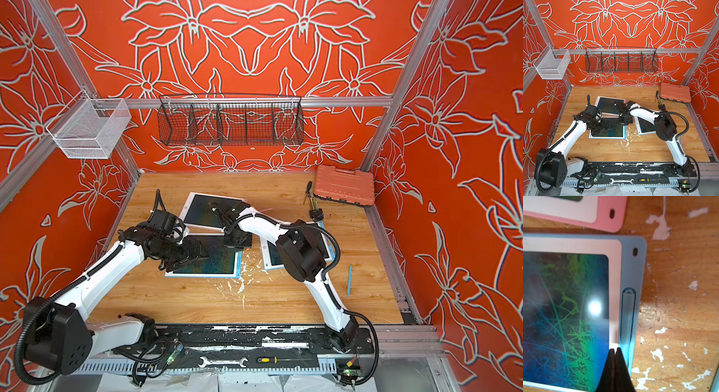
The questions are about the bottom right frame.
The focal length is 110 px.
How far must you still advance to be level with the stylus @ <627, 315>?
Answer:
About 11 millimeters, forward only.
